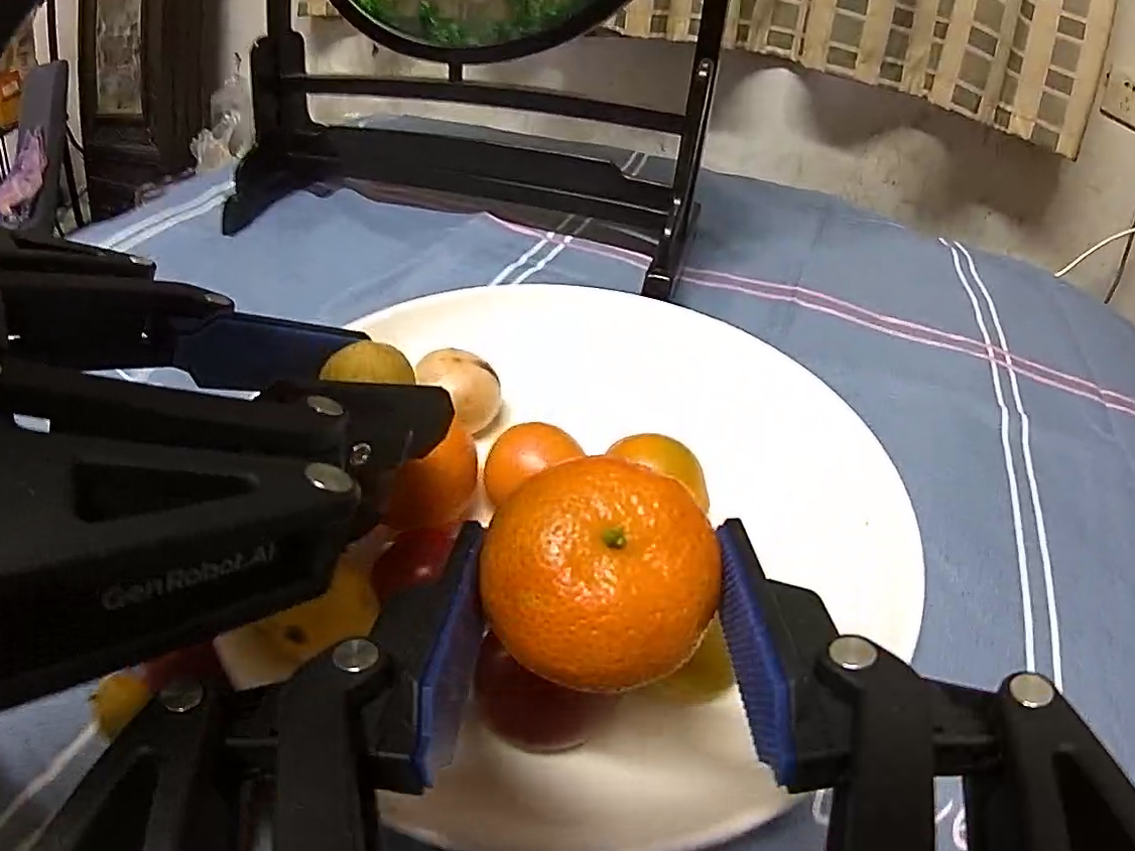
Width-wise, the big orange at x=601, y=560 comes in at 4.1 centimetres.
Between the white plate and the red tomato at x=415, y=556, the one more in the foreground is the red tomato.
As the crow flies, the white plate at x=606, y=365 to the red tomato at x=415, y=556 is 14.8 centimetres.
